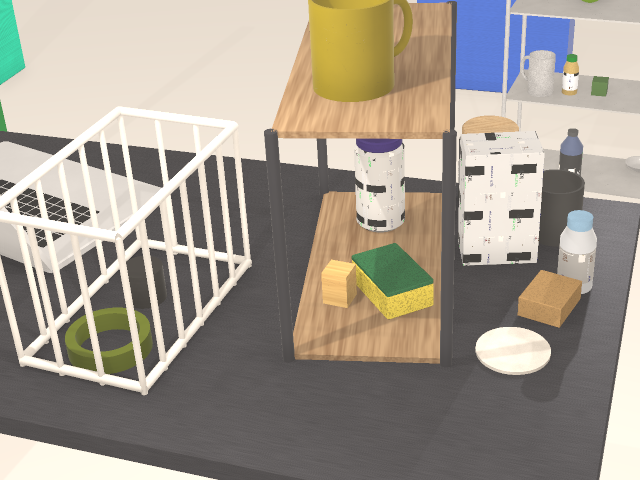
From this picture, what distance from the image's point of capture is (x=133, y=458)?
1.13 m

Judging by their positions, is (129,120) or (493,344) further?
(129,120)

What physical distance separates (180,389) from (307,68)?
1.285ft

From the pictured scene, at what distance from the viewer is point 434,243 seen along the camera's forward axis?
141.5 cm

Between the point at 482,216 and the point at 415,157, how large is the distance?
2012 millimetres

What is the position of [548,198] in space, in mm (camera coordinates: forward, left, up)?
(1375, -296, 54)

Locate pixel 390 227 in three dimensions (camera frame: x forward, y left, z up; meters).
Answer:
(1.437, -0.095, 0.017)

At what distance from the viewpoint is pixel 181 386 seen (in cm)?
119.5

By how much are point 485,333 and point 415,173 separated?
2.03 meters

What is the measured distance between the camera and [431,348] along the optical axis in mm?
1220

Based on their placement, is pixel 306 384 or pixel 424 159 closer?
pixel 306 384

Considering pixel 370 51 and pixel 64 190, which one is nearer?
pixel 370 51

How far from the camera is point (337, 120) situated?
1.09m

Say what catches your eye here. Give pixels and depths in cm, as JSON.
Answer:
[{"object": "coaster", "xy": [513, 350], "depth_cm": 121.5}, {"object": "block", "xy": [339, 283], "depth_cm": 128.2}]

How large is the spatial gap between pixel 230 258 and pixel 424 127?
376 millimetres

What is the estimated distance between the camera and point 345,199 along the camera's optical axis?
1.53 m

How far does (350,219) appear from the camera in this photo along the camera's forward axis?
4.854 feet

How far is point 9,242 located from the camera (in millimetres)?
1392
